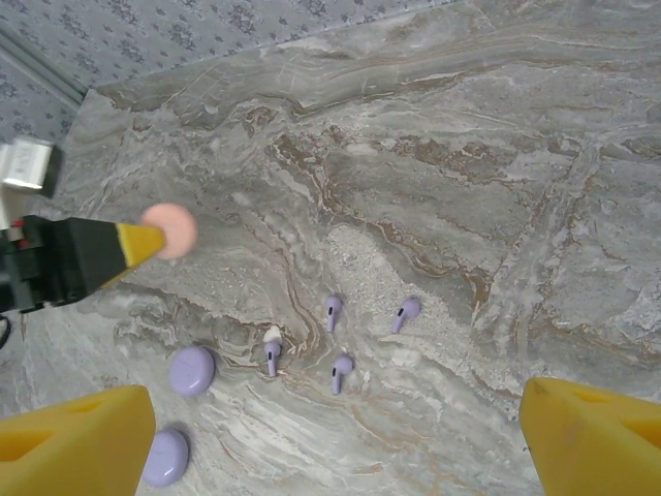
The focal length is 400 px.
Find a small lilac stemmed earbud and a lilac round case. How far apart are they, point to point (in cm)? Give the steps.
Small lilac stemmed earbud: at (409, 309), depth ≈ 34.5 cm
Lilac round case: at (191, 369), depth ≈ 39.8 cm
Offset across the image ≈ 21.6 cm
Depth offset = 39.8 - 34.5 = 5.3 cm
Total distance = √(offset across the image² + depth offset²) = √(21.6² + 5.3²) = 22.2 cm
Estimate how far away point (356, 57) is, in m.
0.51
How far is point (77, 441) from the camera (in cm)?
6.9
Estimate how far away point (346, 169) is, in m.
0.44
